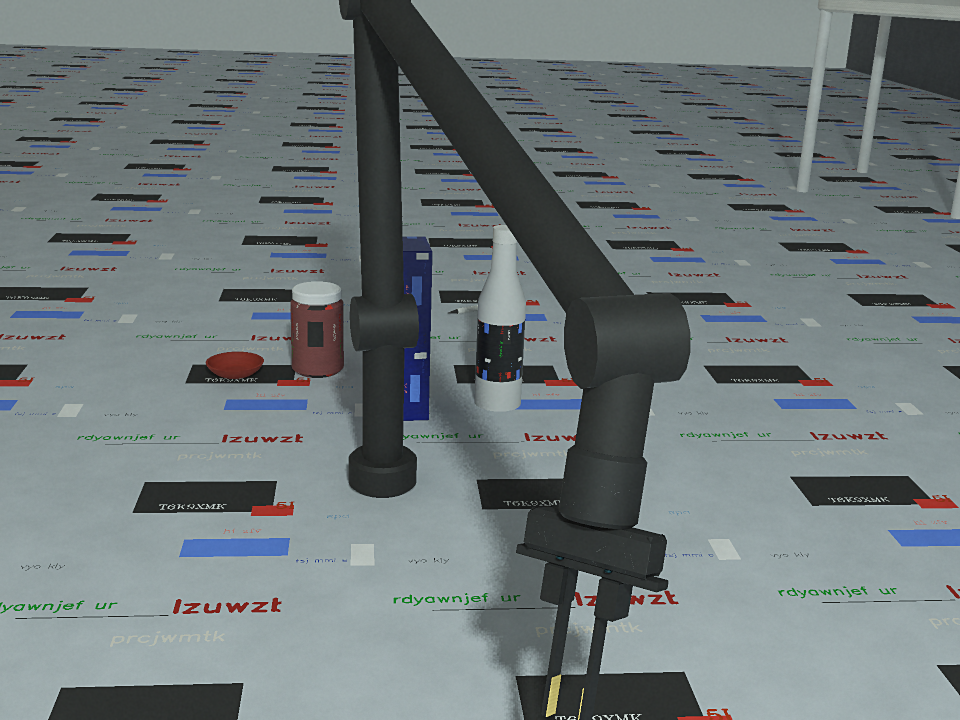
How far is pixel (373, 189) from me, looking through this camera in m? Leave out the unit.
1.13
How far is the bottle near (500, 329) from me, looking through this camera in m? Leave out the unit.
1.40
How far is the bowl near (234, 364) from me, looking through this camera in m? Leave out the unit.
1.55
